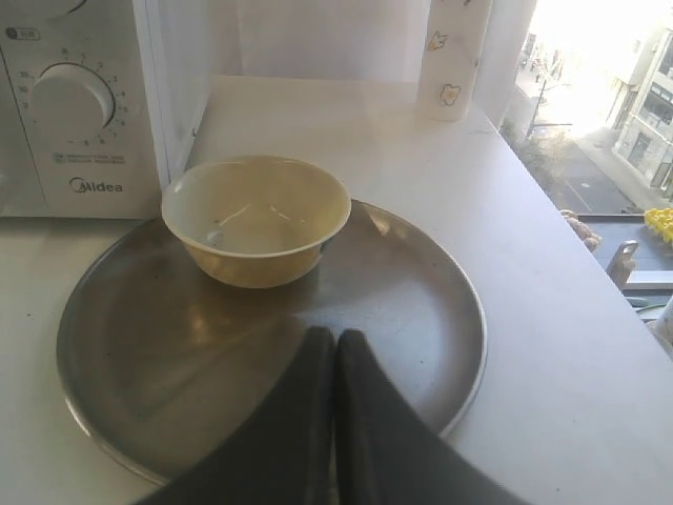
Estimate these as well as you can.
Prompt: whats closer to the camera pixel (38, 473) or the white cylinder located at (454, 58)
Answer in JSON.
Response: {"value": "pixel (38, 473)"}

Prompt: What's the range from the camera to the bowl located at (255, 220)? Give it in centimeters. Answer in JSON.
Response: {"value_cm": 42.1}

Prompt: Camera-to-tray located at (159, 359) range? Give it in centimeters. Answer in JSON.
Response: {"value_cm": 31.7}

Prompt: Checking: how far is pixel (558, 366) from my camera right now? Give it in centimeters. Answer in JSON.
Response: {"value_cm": 34.2}

